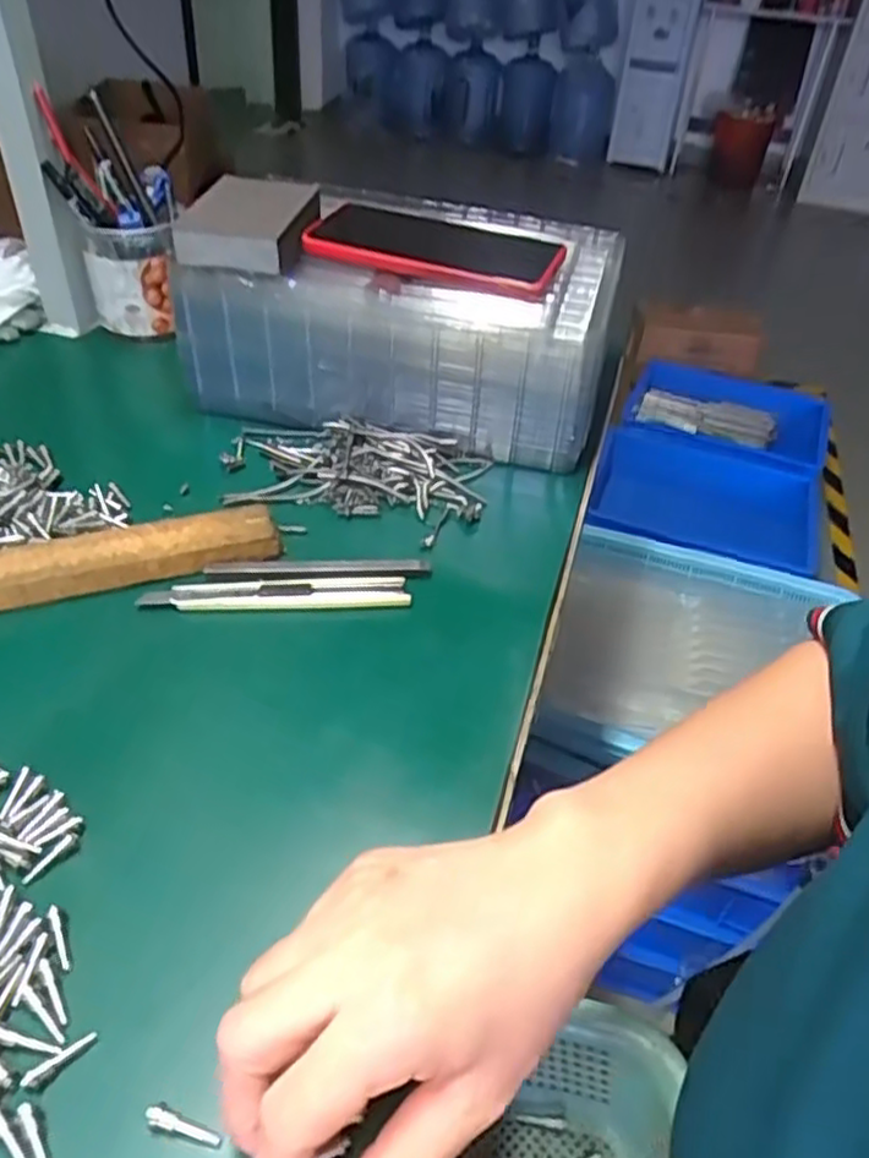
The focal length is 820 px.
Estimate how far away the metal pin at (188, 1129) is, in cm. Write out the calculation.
Opposite edges: (145, 1113), (223, 1144)
True size ≈ 2.7 cm
Size in the image = sqrt((223 - 145)^2 + (1144 - 1113)^2) = 84 px
Distance from the camera = focal length * true size / size in the image = 820 * 2.7 / 84 = 26.4 cm
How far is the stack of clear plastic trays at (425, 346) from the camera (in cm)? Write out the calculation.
Opposite edges: (170, 279), (604, 354)
True size ≈ 31.8 cm
Size in the image = sqrt((604 - 170)^2 + (354 - 279)^2) = 440 px
Distance from the camera = focal length * true size / size in the image = 820 * 31.8 / 440 = 59.3 cm
